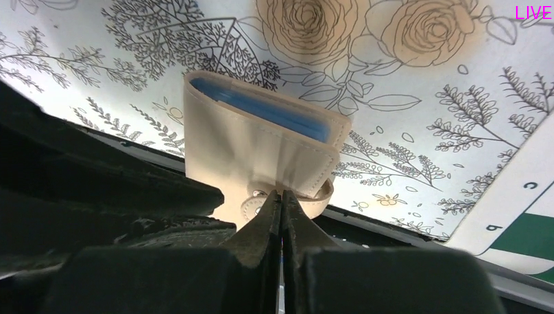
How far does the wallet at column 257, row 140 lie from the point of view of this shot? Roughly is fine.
The wallet at column 257, row 140 sits about 13 centimetres away.
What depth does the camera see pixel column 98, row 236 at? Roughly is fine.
Close to 8 centimetres.
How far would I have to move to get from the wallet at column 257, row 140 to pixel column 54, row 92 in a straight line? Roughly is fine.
Close to 14 centimetres.
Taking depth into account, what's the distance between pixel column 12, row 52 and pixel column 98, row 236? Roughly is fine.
Somewhere around 15 centimetres.
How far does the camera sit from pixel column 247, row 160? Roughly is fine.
It's 14 centimetres away.
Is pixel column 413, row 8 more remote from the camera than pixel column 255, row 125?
nope
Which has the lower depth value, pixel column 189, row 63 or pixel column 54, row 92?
It looks like pixel column 189, row 63 is nearer.
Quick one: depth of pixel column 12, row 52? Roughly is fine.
That's 16 centimetres.
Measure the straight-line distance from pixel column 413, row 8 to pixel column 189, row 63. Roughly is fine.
I get 9 centimetres.
